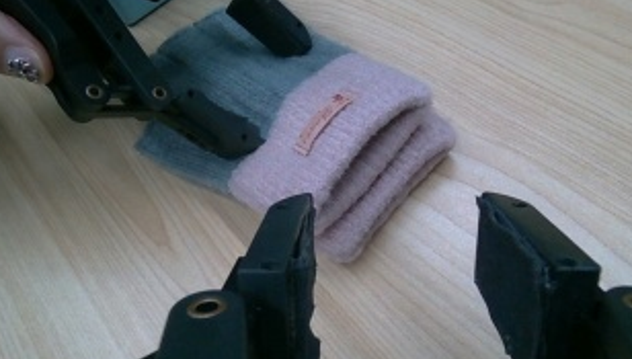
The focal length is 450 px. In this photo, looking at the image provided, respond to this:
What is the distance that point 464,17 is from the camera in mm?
243

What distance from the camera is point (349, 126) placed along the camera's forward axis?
0.557ft

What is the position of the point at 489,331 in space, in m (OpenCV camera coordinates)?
(0.064, 0.056, 0.157)

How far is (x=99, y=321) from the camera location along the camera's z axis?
7.54 inches

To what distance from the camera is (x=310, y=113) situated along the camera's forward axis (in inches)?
7.06

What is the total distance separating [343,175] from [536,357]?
0.367 ft

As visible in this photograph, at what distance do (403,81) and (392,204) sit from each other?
51mm

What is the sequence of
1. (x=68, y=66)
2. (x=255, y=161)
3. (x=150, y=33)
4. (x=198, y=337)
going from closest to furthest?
1. (x=198, y=337)
2. (x=68, y=66)
3. (x=255, y=161)
4. (x=150, y=33)

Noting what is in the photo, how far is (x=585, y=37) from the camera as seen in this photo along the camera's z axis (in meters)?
0.22

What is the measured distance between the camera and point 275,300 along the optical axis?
0.07 metres

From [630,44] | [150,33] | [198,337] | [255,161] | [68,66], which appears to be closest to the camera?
[198,337]

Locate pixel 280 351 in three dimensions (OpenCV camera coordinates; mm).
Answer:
(-6, 29, 73)

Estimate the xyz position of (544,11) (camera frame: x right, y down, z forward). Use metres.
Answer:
(0.125, -0.092, 0.235)

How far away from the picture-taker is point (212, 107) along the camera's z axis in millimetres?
187

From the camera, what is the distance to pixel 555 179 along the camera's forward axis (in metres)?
0.18

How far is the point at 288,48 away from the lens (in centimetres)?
22.5

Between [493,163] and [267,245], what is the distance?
144mm

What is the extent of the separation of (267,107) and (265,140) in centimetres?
2.4

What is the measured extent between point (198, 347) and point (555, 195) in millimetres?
167

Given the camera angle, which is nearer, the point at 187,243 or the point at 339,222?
the point at 339,222

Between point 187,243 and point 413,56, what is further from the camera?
point 413,56

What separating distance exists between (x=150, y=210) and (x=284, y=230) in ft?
0.49

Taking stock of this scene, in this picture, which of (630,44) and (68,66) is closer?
(68,66)
